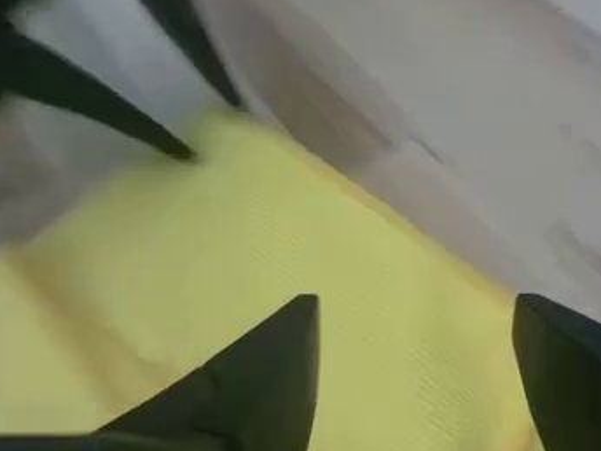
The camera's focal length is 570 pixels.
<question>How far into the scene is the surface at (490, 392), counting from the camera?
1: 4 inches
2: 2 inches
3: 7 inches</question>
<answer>3</answer>
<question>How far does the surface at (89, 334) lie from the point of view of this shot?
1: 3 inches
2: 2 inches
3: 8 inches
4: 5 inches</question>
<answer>3</answer>
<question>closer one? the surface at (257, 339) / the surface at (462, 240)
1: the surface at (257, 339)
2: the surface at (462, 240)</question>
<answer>1</answer>
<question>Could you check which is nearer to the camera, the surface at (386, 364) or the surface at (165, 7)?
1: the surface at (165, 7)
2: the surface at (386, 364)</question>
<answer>2</answer>
